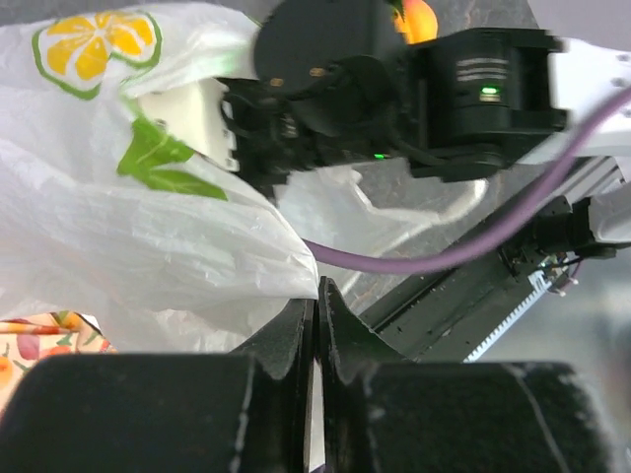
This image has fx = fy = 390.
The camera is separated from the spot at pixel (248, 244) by 5.5 in.
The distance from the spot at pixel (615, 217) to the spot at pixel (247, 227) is 20.6 in.
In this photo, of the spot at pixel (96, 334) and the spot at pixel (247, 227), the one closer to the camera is the spot at pixel (247, 227).
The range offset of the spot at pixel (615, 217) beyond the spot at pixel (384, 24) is 11.8 in.
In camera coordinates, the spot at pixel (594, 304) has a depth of 27.4 in.
